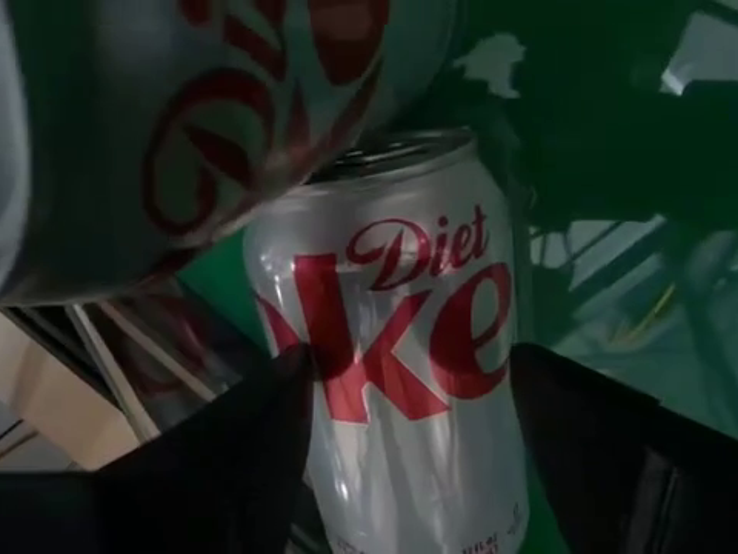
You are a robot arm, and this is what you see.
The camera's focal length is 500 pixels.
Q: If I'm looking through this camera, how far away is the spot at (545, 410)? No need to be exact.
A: The spot at (545, 410) sits about 89 mm away.
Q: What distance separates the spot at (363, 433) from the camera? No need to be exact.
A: It's roughly 111 mm from the lens.
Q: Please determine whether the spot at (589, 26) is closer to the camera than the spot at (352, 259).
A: No
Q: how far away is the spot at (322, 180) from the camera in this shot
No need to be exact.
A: Roughly 100 mm.
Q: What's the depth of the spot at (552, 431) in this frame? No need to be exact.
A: 87 mm or so.
